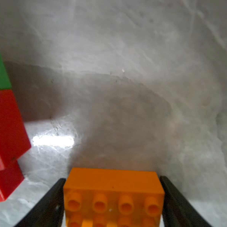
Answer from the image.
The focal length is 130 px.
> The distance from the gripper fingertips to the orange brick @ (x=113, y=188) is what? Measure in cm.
1.5cm
